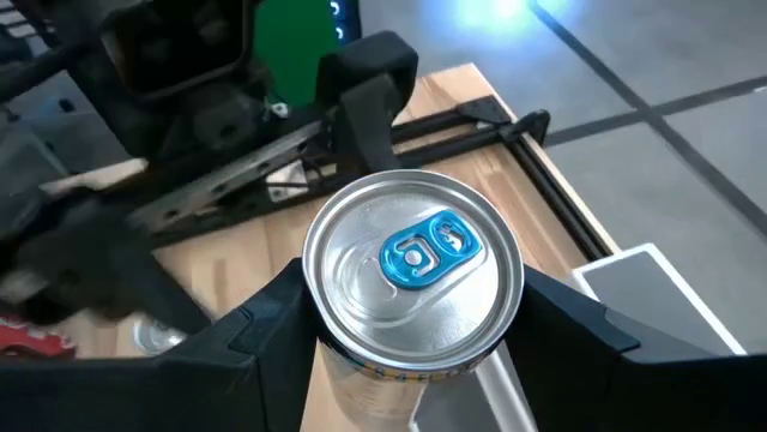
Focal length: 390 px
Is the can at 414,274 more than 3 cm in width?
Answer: yes
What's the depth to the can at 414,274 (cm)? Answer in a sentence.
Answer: The range from the camera to the can at 414,274 is 9.1 cm.
